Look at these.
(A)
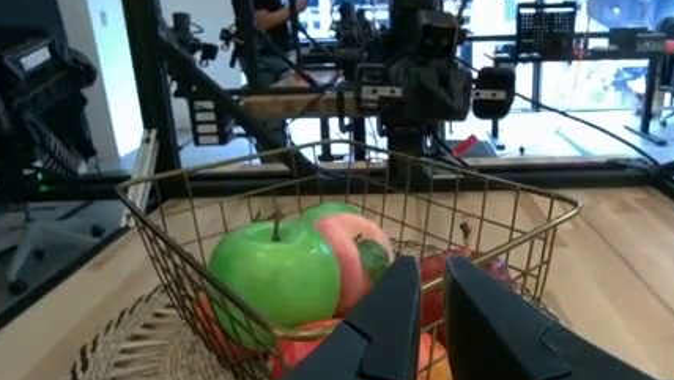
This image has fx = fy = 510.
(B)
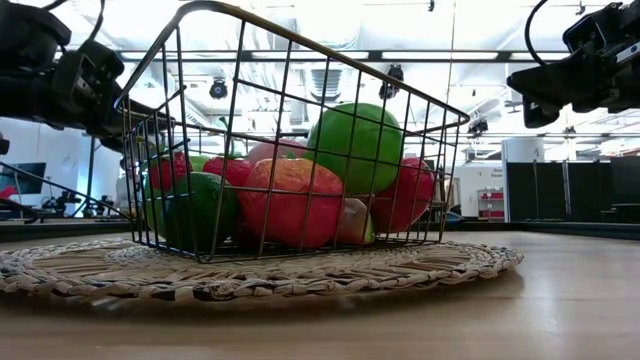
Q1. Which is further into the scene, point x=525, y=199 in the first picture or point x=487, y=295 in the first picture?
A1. point x=525, y=199 in the first picture

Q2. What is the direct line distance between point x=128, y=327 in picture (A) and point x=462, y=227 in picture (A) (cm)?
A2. 35.5 cm

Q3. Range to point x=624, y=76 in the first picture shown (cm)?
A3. 414.4 cm

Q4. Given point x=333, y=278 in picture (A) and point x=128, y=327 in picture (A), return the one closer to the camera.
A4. point x=333, y=278 in picture (A)

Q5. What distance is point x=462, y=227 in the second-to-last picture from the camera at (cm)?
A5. 58.8 cm

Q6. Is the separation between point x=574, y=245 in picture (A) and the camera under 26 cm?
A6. no

